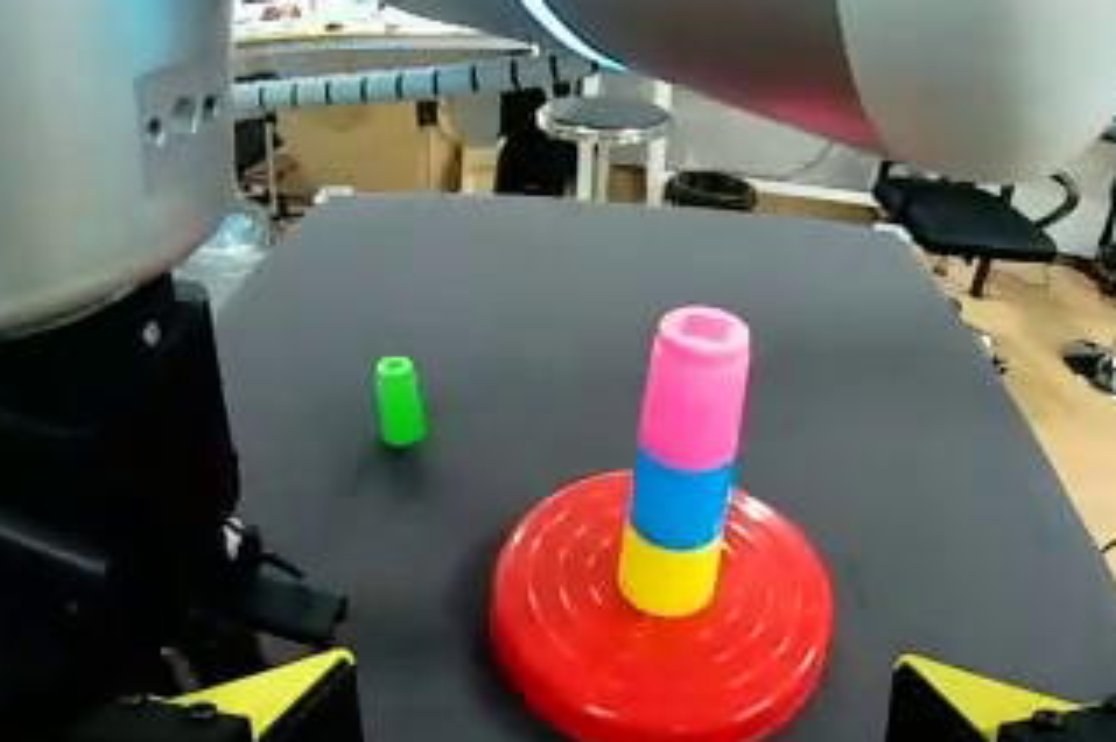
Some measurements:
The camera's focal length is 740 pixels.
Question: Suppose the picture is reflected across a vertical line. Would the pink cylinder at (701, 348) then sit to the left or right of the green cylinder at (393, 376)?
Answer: left

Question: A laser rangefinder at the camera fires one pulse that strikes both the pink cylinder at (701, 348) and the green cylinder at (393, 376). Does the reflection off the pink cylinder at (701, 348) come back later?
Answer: no

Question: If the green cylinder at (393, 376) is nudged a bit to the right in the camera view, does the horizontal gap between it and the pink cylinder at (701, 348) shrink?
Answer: yes

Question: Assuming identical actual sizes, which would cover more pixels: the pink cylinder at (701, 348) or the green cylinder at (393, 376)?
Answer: the pink cylinder

